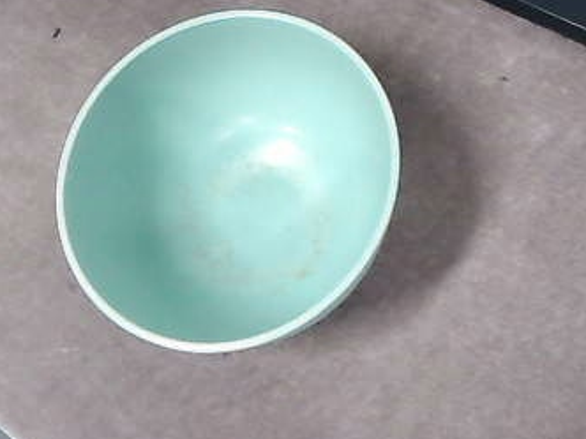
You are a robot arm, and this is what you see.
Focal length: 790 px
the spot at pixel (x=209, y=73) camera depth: 12 in
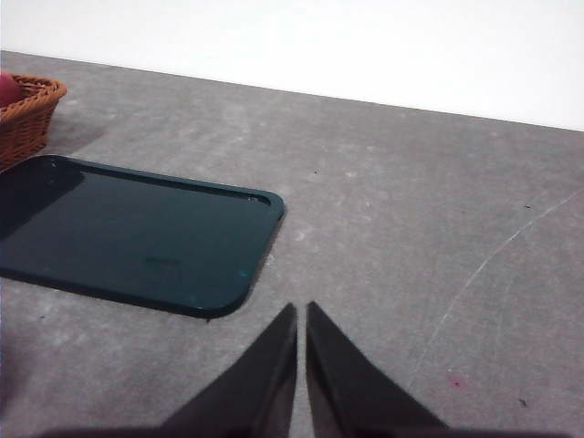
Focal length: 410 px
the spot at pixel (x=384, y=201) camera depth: 16 in
